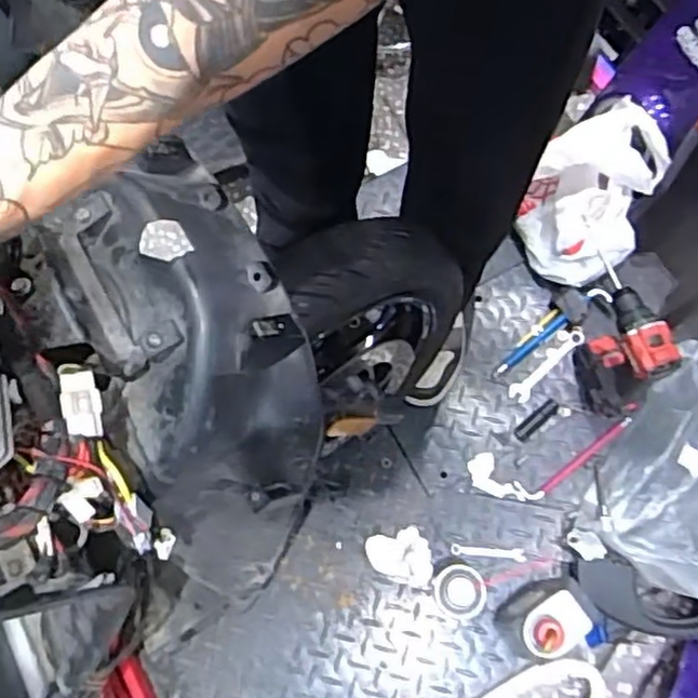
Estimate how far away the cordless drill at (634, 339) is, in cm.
108.1
